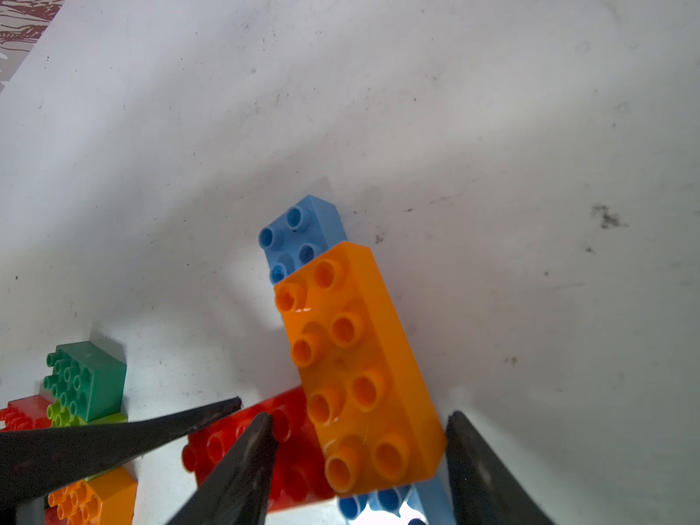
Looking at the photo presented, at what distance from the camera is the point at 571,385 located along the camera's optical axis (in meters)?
0.089

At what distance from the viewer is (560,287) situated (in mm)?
92

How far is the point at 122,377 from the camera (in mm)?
218

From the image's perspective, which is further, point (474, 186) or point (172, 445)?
point (172, 445)

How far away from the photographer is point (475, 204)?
4.16 inches

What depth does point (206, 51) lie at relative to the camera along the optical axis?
19.3 cm

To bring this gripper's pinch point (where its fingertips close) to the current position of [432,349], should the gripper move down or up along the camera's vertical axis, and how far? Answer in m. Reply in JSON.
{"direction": "up", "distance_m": 0.019}

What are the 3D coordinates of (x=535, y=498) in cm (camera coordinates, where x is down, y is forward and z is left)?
(7.0, 9.2, -6.0)

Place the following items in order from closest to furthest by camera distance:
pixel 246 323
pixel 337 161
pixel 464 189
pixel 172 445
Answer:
1. pixel 464 189
2. pixel 337 161
3. pixel 246 323
4. pixel 172 445

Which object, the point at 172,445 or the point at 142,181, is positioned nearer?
the point at 172,445

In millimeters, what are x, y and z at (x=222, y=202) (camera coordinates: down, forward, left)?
(-33, 175, 74)

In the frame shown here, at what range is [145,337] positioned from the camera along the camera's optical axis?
0.686ft

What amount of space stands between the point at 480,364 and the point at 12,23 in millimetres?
615

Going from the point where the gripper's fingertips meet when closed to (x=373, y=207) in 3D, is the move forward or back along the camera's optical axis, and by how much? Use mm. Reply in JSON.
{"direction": "forward", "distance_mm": 31}

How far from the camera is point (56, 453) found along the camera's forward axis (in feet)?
0.289

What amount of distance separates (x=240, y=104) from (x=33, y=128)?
1.149 feet

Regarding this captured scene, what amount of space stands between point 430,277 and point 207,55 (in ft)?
0.640

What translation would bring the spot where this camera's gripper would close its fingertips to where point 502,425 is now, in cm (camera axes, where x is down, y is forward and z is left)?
(0.2, 0.2, -4.7)

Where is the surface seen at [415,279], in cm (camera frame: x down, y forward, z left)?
(0.6, 11.6, -2.6)

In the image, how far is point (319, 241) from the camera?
4.51 inches

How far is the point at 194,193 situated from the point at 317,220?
116mm

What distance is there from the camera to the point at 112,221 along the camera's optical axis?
9.52 inches

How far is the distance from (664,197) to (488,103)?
0.195 feet

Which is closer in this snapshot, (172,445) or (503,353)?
(503,353)

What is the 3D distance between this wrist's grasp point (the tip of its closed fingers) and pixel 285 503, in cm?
3.5

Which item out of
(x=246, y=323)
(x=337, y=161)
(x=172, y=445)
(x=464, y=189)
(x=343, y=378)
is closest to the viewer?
(x=343, y=378)

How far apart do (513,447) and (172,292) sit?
199 millimetres
